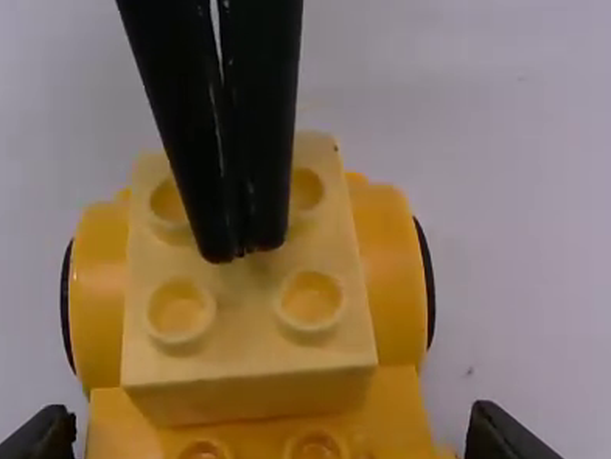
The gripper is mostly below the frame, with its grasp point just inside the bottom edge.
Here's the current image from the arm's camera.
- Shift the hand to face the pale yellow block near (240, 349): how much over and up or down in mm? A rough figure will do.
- left 4 mm and up 26 mm
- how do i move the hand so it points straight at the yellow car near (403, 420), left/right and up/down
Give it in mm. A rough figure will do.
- right 18 mm and up 8 mm
